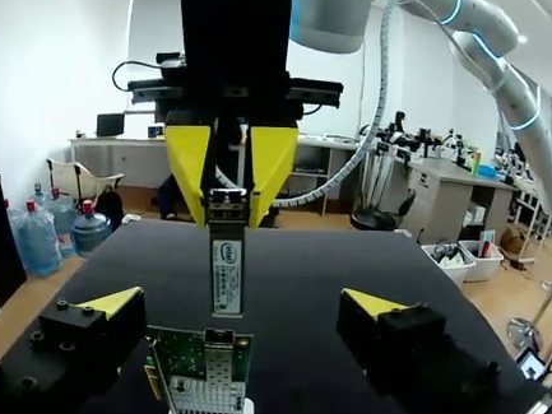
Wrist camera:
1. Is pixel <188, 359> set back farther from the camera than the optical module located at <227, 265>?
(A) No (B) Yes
(B) Yes
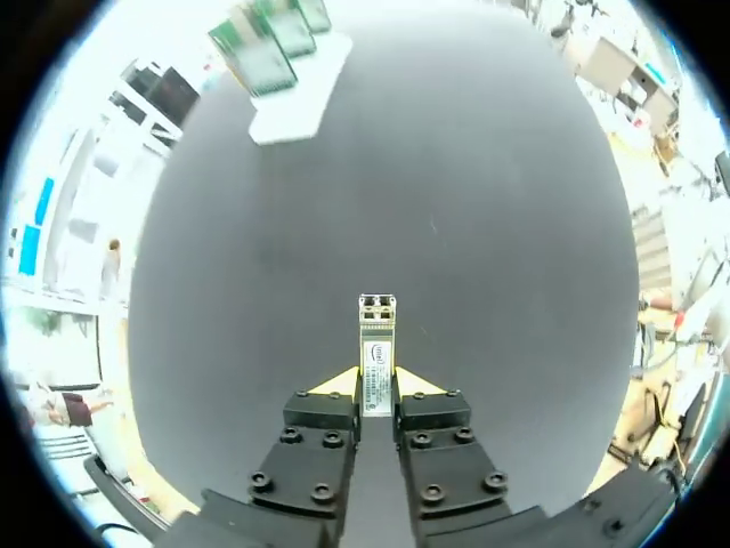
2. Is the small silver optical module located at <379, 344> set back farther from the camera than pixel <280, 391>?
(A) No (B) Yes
(A) No
